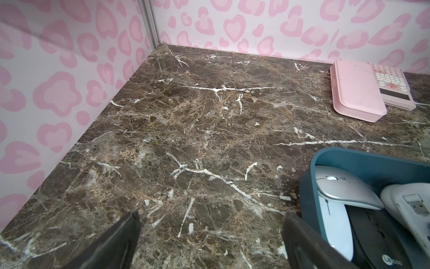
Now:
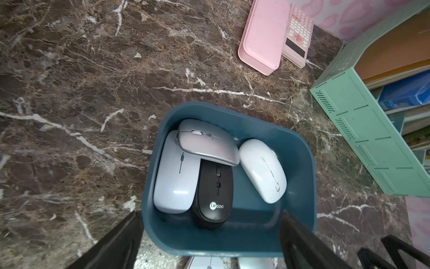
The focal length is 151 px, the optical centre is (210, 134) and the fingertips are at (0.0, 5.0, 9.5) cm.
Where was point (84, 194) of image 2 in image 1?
[244, 234]
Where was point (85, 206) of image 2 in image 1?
[247, 246]
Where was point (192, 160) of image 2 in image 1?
[337, 206]
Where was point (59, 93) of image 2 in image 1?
[215, 154]
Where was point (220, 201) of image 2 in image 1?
[392, 254]
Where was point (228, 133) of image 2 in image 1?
[359, 178]
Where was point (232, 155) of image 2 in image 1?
[374, 199]
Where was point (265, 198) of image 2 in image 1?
out of view
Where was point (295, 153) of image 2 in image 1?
out of view
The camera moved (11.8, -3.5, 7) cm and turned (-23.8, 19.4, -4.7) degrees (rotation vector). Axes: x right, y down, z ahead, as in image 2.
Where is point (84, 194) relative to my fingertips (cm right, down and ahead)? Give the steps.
Same point in image 1: (244, 234)
Lens distortion: small
Corrected for the turn = (244, 234) rotated by (23.8, -19.4, 4.7) degrees = (186, 159)
Disparity in x = 186 - 84 = 102 px
Pixels from centre = 186 - 210 = -24 px
Depth = (focal length × move right - pixels from centre × move ahead) / disparity = (151 × 11.8 - (-24) × 7) / 102 = (1781.8 - (-168)) / 102 = 1949.8 / 102 = 19.1 cm
Right of the camera ≈ -15.9 cm
Down from the camera ≈ 7.2 cm
Offset = (right, down, depth) - fingertips = (-15.9, 7.2, 19.1) - (0.0, 5.0, 9.5) = (-15.9, 2.2, 9.6) cm
Between the fingers? no
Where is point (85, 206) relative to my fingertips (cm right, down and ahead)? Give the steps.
Same point in image 1: (247, 246)
Lens distortion: small
Corrected for the turn = (247, 246) rotated by (23.8, -19.4, 4.7) degrees = (187, 167)
Disparity in x = 187 - 85 = 102 px
Pixels from centre = 187 - 210 = -23 px
Depth = (focal length × move right - pixels from centre × move ahead) / disparity = (151 × 11.8 - (-23) × 7) / 102 = (1781.8 - (-161)) / 102 = 1942.8 / 102 = 19.0 cm
Right of the camera ≈ -15.7 cm
Down from the camera ≈ 8.5 cm
Offset = (right, down, depth) - fingertips = (-15.7, 8.5, 19.0) - (0.0, 5.0, 9.5) = (-15.7, 3.5, 9.5) cm
Between the fingers? no
